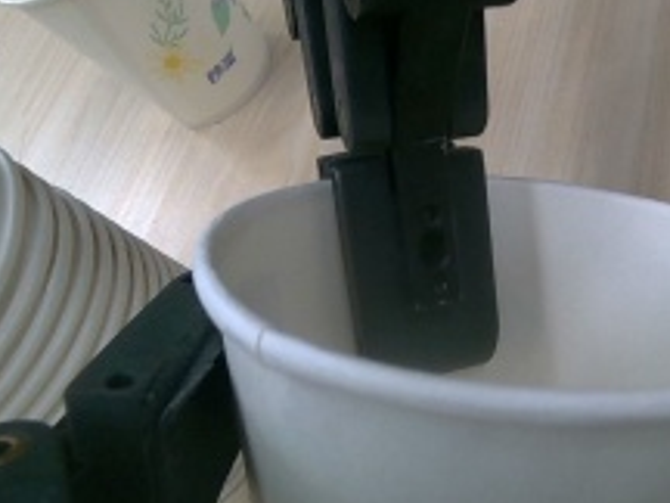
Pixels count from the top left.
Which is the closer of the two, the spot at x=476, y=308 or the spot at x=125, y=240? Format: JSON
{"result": "spot at x=476, y=308"}

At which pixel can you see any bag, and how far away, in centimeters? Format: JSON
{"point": null, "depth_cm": null}

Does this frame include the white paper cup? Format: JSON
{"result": true}

